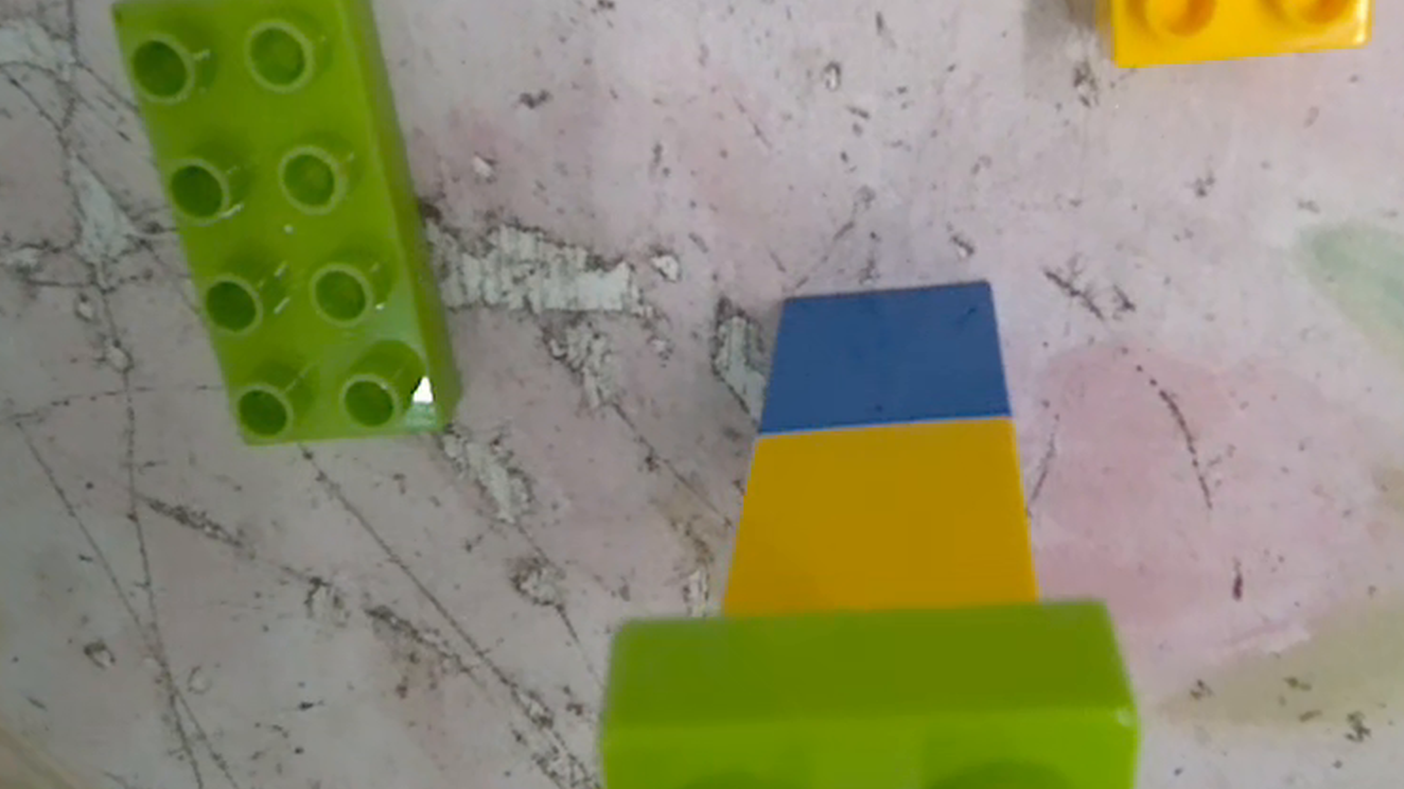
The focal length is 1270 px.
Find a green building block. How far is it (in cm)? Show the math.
Position in the image: (258, 72)
Edges: (178, 239), (410, 184)
Apparent size = sqrt((410 - 178)^2 + (239 - 184)^2) = 238 px
True size: about 3.4 cm
Depth = focal length * true size / apparent size = 1270 * 3.4 / 238 = 18.1 cm
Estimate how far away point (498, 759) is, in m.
0.228
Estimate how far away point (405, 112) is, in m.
0.184
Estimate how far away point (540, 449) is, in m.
0.204
